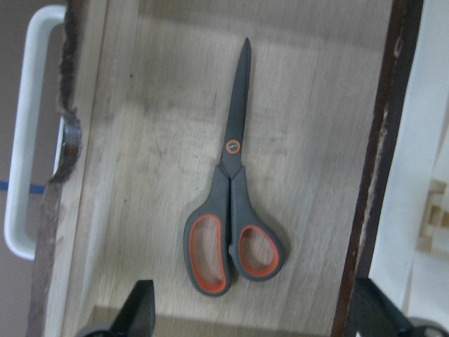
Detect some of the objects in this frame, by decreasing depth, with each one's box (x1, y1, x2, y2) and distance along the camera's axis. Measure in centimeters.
1. gray and orange scissors: [184, 39, 283, 296], 25.9 cm
2. wooden drawer: [44, 0, 392, 336], 25.0 cm

